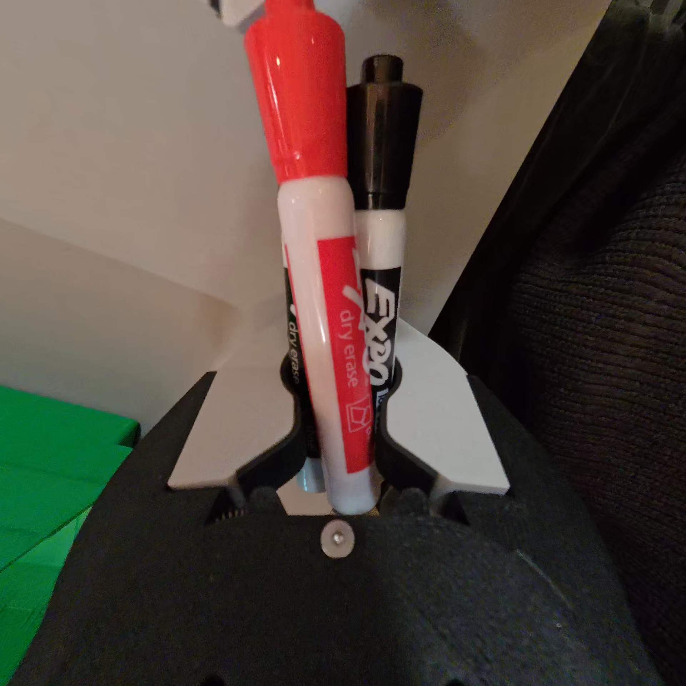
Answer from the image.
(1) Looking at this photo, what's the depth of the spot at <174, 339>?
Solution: 15.9 cm
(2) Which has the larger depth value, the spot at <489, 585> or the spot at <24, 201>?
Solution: The spot at <24, 201>
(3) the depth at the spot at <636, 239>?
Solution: 15.6 cm
